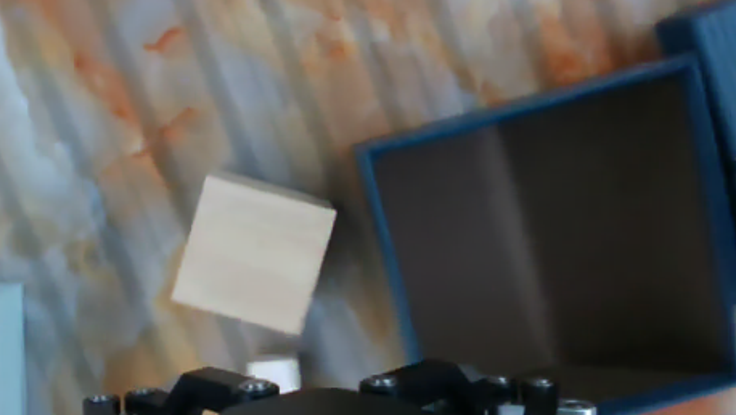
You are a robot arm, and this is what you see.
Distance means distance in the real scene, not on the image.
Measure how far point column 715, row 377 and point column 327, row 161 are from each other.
0.212 metres
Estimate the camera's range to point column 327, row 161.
0.375 metres
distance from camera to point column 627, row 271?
0.396 metres
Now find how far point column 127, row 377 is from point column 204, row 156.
0.124 metres
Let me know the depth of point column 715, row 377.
0.355 metres
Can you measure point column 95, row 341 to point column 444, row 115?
0.217 metres
